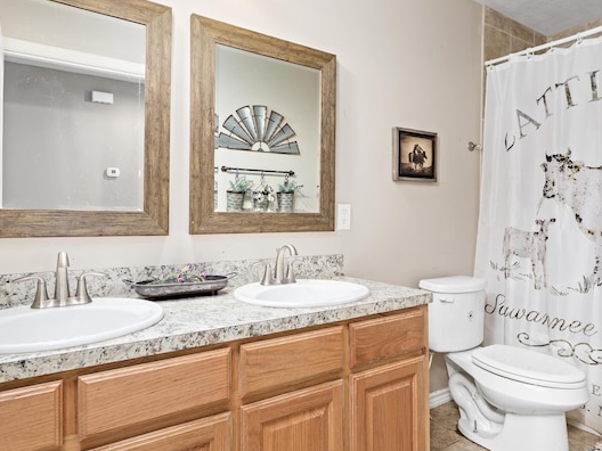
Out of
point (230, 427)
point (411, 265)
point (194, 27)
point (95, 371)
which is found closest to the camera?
point (95, 371)

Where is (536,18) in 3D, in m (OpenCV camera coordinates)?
(1.57, -1.38, 2.59)

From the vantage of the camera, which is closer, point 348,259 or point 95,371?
point 95,371

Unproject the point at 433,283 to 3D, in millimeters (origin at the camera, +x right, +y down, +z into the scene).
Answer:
(703, 304, 2075)

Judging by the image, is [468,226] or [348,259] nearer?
[348,259]

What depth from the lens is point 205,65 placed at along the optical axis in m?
1.55

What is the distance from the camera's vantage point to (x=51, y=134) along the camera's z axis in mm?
1308

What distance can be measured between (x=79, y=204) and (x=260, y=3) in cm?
109

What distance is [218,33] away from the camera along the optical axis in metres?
1.57

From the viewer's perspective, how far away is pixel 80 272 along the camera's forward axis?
1.32 metres

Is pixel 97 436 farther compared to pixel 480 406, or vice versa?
pixel 480 406

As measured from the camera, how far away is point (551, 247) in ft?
6.87

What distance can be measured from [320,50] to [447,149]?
1.00 metres

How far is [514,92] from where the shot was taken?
2281 mm

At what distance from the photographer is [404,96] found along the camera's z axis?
2144mm

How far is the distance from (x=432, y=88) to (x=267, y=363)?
1.86m

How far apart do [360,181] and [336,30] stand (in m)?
0.73

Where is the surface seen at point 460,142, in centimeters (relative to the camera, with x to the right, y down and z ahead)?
(98, -51, 241)

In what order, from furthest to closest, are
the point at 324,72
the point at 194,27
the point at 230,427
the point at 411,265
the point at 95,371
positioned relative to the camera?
1. the point at 411,265
2. the point at 324,72
3. the point at 194,27
4. the point at 230,427
5. the point at 95,371

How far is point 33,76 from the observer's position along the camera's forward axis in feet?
4.21

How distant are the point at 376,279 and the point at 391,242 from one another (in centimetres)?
22

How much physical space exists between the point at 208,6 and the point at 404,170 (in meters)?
1.22

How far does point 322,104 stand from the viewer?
1.84 m
